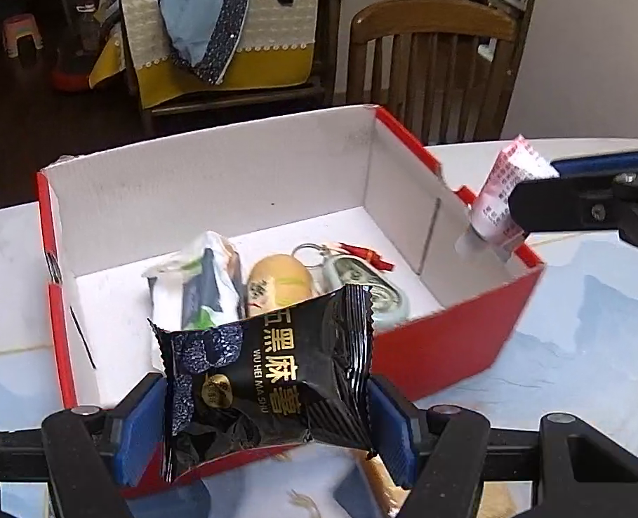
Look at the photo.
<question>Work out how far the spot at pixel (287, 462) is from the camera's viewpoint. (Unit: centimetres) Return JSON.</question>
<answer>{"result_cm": 31.3}</answer>
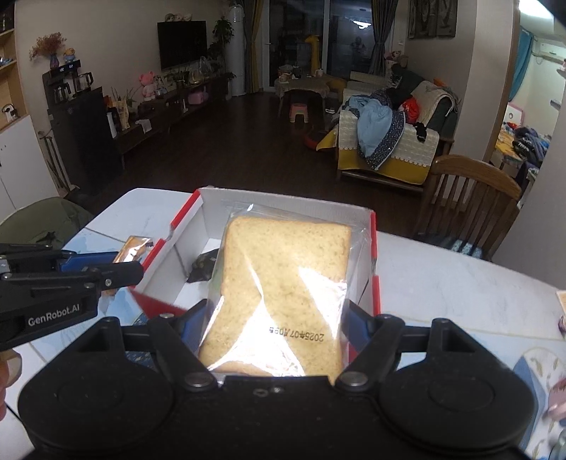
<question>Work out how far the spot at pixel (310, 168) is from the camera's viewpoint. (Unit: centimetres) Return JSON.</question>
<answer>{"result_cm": 215.5}</answer>
